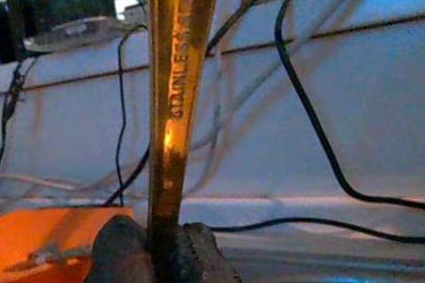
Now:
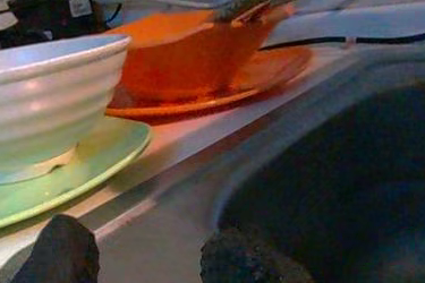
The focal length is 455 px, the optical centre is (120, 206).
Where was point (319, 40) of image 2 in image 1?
hidden
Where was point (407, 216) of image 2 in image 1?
out of view
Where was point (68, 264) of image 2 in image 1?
on the gripper
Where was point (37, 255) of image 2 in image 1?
on the gripper
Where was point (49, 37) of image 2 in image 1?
out of view
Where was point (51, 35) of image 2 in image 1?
out of view
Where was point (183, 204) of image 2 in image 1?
out of view
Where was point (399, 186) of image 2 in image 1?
out of view
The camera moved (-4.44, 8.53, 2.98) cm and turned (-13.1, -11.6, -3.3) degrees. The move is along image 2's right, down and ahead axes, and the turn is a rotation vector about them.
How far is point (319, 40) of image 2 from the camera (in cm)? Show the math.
Match in image 1: hidden, so can't triangulate
Estimated depth ≈ 47.0 cm
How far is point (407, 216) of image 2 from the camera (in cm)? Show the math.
Match in image 1: out of view, so can't triangulate
Estimated depth ≈ 36.8 cm
